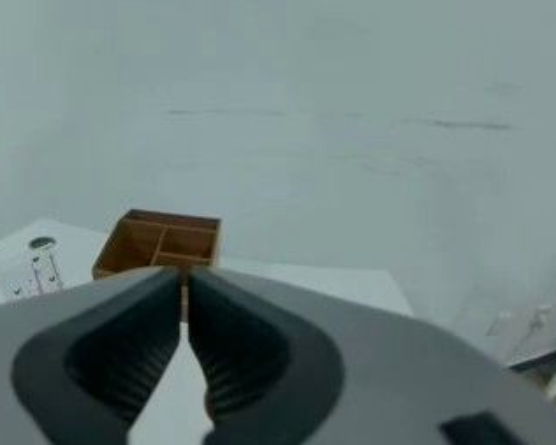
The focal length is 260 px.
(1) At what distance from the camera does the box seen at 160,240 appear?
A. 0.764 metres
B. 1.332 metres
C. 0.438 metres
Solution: C
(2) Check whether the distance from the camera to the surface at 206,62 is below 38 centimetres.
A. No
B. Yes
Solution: A
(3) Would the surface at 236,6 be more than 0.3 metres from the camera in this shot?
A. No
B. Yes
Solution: B
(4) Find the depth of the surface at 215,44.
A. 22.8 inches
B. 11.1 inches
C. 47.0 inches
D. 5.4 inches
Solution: A
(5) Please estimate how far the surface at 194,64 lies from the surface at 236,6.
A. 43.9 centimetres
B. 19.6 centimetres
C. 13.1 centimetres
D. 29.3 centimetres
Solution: B
